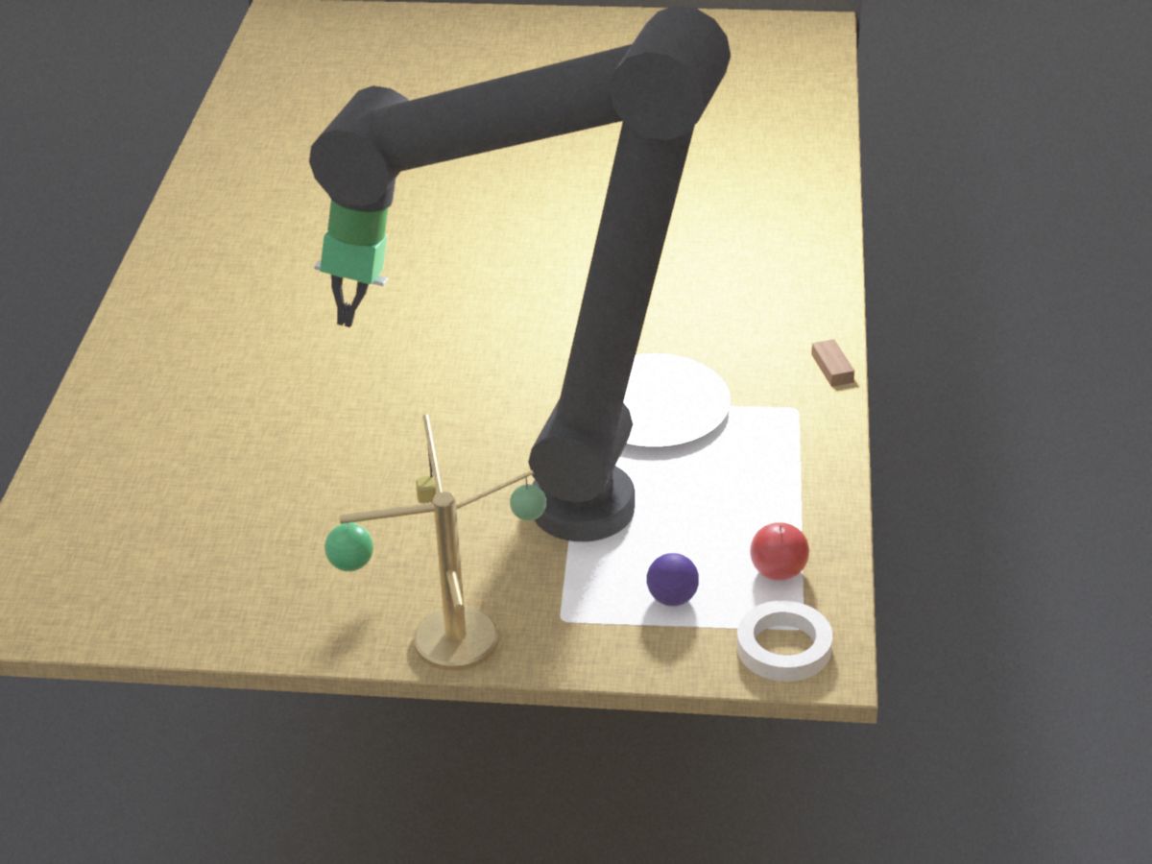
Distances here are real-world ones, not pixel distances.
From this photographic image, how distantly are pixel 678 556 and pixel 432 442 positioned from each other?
1.095 ft

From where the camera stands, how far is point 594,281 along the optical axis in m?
2.317

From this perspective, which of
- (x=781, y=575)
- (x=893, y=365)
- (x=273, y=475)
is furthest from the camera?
(x=893, y=365)

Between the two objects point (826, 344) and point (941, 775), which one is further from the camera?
point (941, 775)

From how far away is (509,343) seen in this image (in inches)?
113.75

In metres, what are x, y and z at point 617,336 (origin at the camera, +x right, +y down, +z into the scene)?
(0.050, -0.115, 2.349)

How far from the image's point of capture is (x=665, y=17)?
214.3cm

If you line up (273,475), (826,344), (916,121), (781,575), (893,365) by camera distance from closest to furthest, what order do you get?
(781,575)
(273,475)
(826,344)
(893,365)
(916,121)

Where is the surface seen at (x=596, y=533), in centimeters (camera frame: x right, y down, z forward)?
(2.7, 13.1, 252.7)

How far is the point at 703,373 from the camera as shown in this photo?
2.794 meters

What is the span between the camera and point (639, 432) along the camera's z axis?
2705mm

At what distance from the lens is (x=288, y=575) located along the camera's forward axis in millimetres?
2502

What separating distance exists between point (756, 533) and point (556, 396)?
44.8cm

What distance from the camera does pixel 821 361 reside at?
280.9 cm

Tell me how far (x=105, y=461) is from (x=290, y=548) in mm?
334

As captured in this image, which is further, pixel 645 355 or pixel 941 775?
pixel 941 775

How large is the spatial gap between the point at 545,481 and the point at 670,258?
2.210ft

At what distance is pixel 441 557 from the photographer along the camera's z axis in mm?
2299

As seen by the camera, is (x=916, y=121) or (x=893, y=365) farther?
(x=916, y=121)

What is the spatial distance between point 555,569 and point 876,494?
1.503 m

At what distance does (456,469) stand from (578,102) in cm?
65.9

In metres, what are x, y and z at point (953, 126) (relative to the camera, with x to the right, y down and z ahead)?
(0.964, -0.780, 4.997)

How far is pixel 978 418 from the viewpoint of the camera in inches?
159.54
